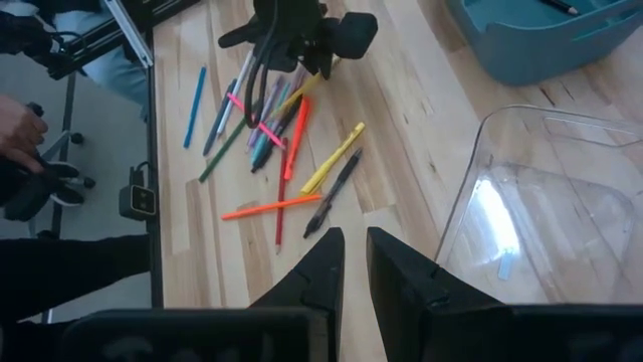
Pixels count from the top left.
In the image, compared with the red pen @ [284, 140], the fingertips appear lower.
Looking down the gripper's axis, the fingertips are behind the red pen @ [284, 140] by 0.38 m.
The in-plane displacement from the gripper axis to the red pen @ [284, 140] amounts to 0.07 m left and 0.06 m down.
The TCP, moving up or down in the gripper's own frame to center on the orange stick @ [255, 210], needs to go 0.14 m down.
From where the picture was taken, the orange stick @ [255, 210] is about 0.46 m away.
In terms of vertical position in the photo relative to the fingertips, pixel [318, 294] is further down.
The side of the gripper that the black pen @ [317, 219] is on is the left.
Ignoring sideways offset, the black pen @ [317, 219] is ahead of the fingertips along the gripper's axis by 0.29 m.
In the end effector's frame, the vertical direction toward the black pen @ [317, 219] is down.
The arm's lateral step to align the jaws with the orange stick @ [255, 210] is 0.11 m left.
